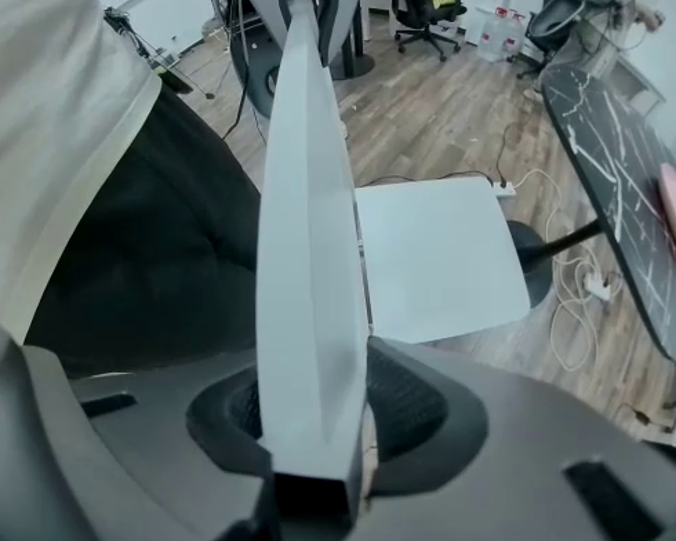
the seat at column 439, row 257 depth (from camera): 0.437 m
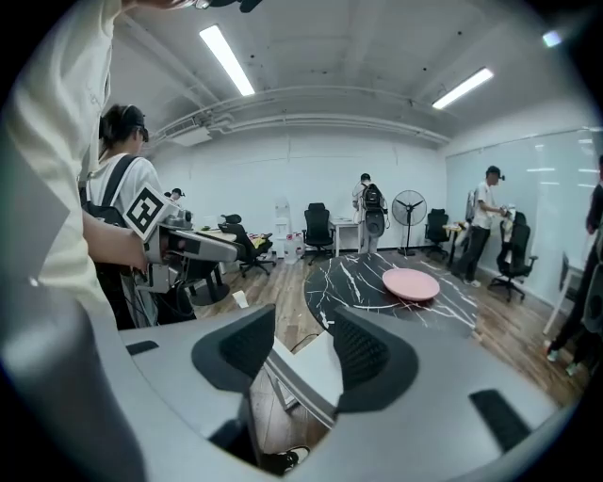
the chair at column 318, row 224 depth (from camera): 2.783 m
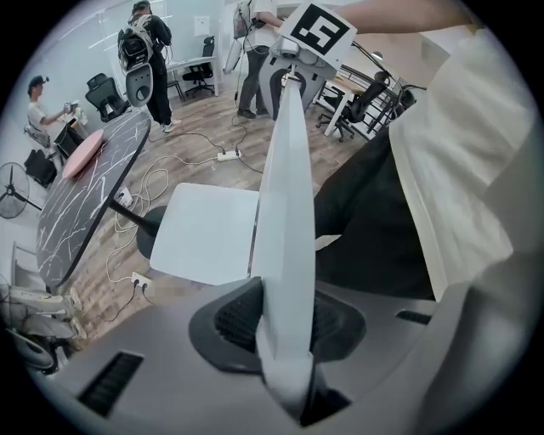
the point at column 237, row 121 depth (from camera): 1.409 m
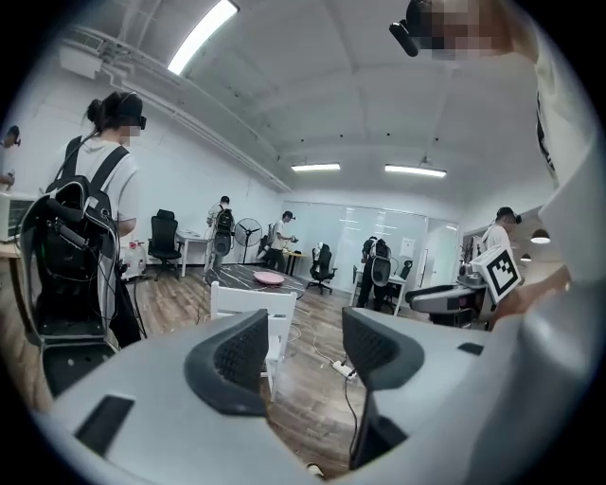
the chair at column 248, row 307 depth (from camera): 0.545 m
